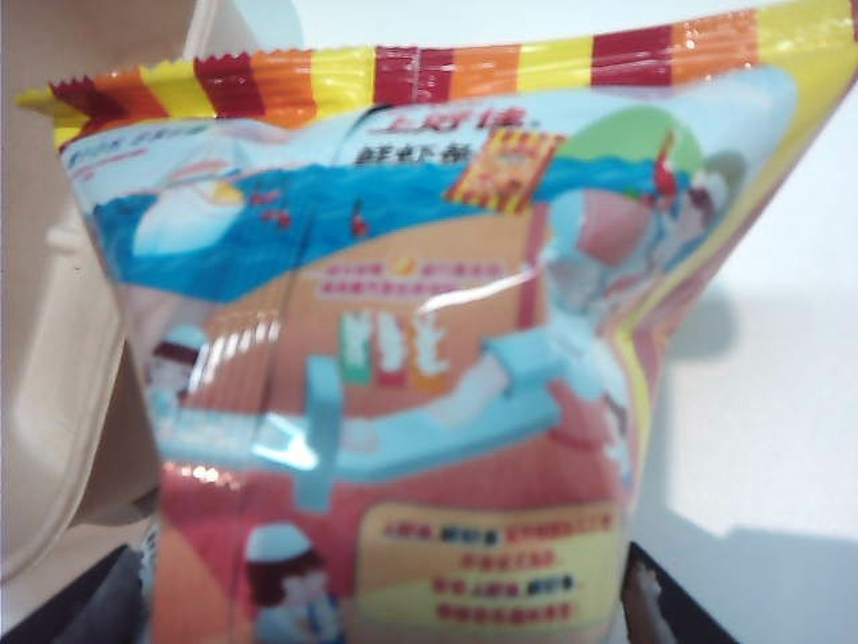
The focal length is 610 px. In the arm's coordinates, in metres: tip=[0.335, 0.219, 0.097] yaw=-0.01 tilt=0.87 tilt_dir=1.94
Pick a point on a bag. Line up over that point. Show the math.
Bag: at (401, 376)
Where the gripper would land: (379, 557)
Offset right in the image ≈ 0.021 m
Offset up in the image ≈ 0.022 m
Image right, in the arm's axes = (cos(yaw), sin(yaw)) = (cos(-0.01), sin(-0.01)) = (1.000, -0.010)
Image up, in the arm's axes = (-sin(yaw), cos(yaw)) = (0.010, 1.000)
Move = offset right × image right + offset up × image up = 0.021 × (1.000, -0.010) + 0.022 × (0.010, 1.000) = (0.021, 0.022) m
Goal = tip + move = (0.335, 0.219) + (0.021, 0.022) = (0.356, 0.241) m
Distance to move = √(0.021² + 0.022²) = 0.030 m
Lined up to begin with (within 0.02 m)? 0.030 ≥ 0.02, so no
